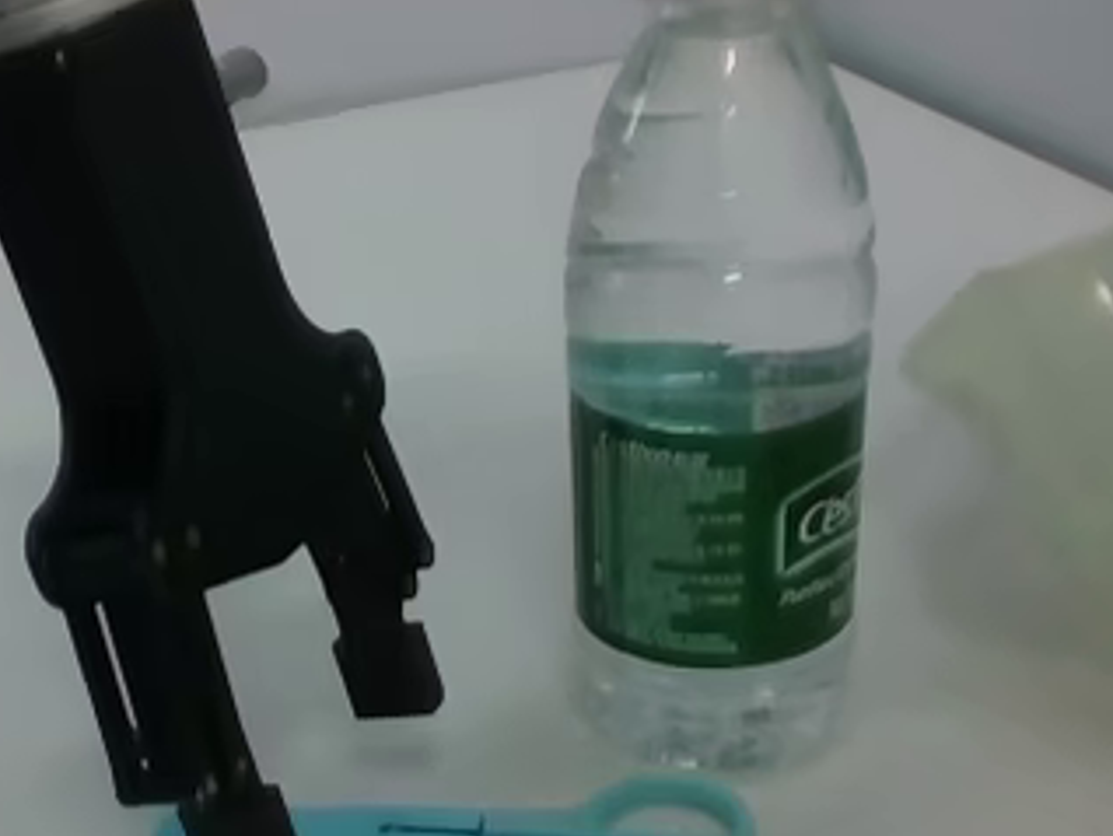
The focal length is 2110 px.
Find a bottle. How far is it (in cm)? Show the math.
Pixel: (726, 225)
Edge pixels: (568, 316), (869, 316)
Size in the image = 869 − 568 = 301 px
Physical size ≈ 5.8 cm
Distance = focal length × physical size / size in the image = 2110 × 5.8 / 301 = 40.7 cm
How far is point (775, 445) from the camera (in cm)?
41.2
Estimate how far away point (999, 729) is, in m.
0.46
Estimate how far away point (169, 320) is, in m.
0.35
